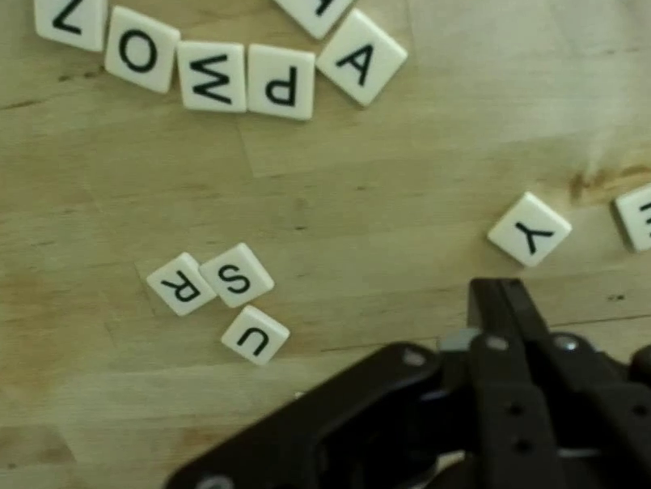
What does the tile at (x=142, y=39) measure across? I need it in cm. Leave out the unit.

1.9

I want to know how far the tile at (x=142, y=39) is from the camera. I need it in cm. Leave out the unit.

16.5

